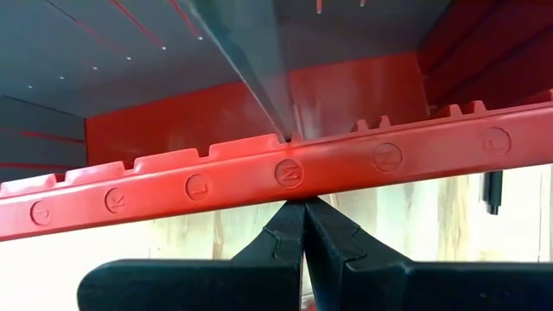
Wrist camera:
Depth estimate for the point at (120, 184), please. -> That's 10.8 cm.
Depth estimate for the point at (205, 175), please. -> That's 10.5 cm.
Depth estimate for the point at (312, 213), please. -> That's 8.4 cm.
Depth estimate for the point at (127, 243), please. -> That's 32.6 cm.
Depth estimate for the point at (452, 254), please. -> That's 28.1 cm.
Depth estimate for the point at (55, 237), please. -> That's 34.0 cm.
